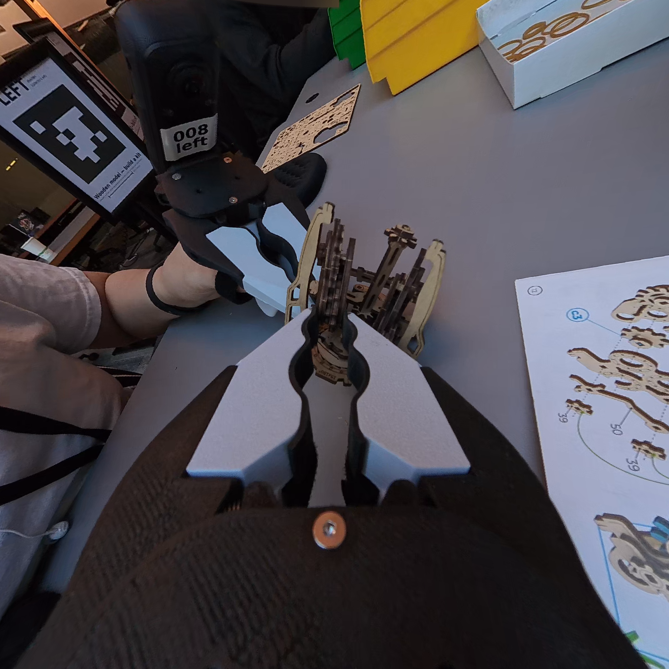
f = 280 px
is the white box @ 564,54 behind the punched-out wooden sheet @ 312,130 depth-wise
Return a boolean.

false

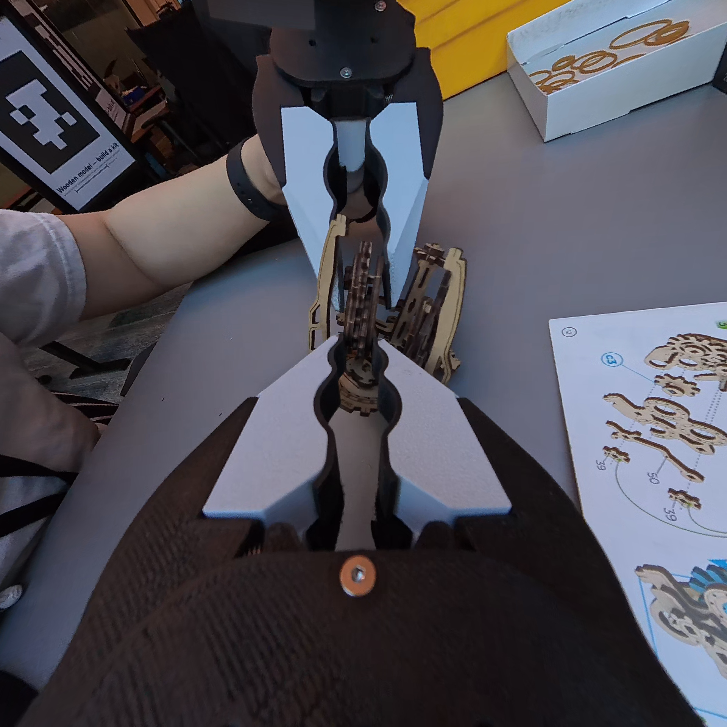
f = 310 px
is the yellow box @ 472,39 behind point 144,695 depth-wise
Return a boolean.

true

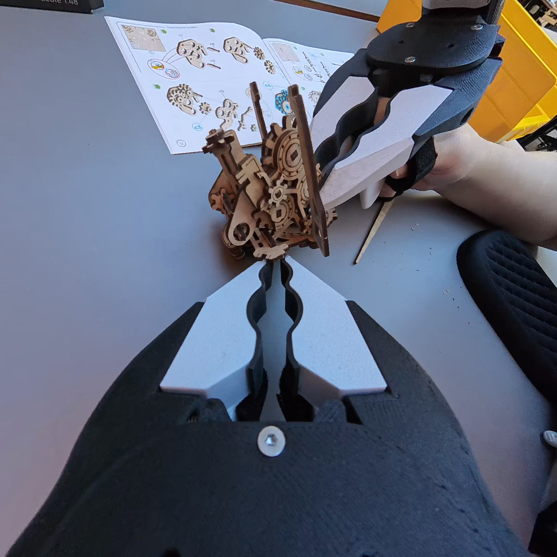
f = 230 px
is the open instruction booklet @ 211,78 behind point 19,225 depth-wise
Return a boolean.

true

